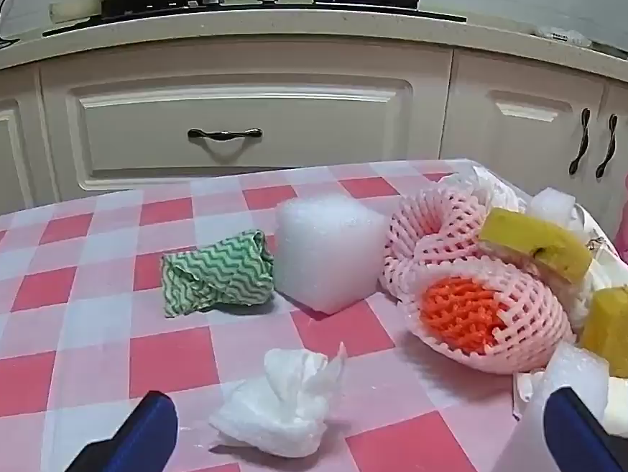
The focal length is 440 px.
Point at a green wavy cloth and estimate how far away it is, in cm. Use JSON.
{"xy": [214, 274], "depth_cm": 28.9}
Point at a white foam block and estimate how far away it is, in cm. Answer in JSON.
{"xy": [329, 251], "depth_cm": 27.8}
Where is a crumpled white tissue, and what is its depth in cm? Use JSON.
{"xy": [284, 409], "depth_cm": 19.7}
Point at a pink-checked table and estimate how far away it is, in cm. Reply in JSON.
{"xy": [4, 373], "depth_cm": 22.5}
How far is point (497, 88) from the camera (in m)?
0.679
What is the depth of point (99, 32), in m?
0.555
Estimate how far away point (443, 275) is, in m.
0.255
